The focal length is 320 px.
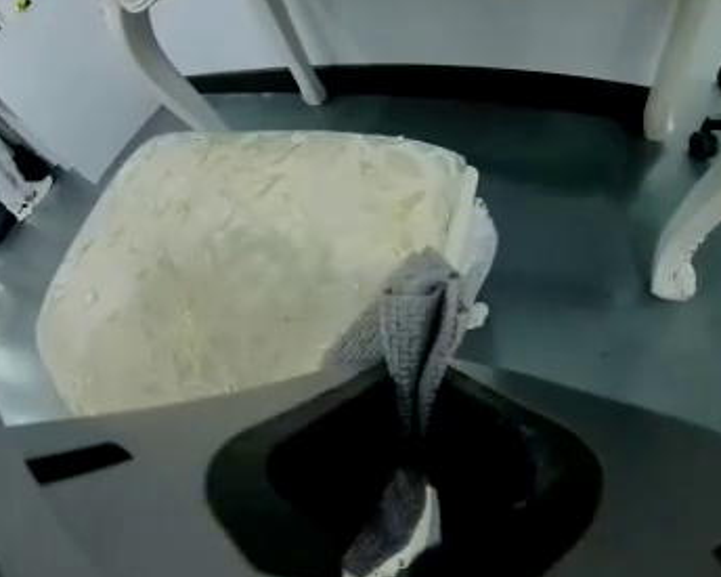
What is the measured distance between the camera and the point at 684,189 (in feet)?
1.364

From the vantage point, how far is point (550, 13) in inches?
15.16

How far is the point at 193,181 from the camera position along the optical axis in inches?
8.22

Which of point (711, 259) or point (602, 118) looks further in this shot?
point (602, 118)

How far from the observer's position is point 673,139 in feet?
1.442

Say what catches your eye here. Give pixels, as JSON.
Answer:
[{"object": "cloth", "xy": [416, 338]}]

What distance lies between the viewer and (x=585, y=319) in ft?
1.488

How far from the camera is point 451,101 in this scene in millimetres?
696

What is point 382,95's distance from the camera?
31.32 inches

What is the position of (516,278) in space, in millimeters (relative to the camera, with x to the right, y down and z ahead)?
(273, -9, 521)

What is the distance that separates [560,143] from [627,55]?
0.799ft

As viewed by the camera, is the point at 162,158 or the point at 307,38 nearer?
the point at 162,158

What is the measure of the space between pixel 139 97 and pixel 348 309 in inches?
69.00

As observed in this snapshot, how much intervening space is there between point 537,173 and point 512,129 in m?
0.142

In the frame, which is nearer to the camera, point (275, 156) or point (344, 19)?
point (275, 156)

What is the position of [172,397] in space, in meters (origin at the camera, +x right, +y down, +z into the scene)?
(-0.099, 0.061, 0.165)

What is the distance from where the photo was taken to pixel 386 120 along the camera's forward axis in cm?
75.6

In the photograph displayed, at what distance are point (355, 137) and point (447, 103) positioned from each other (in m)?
0.687
